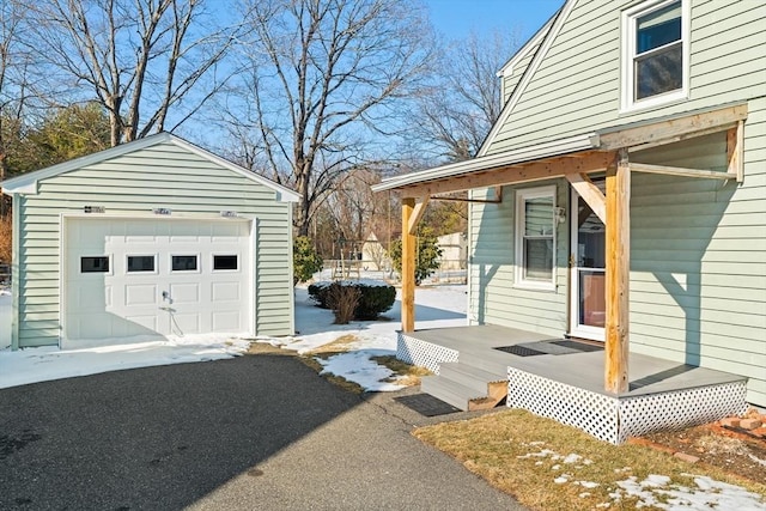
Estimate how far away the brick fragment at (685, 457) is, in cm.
400.0
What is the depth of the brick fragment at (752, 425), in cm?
468.8
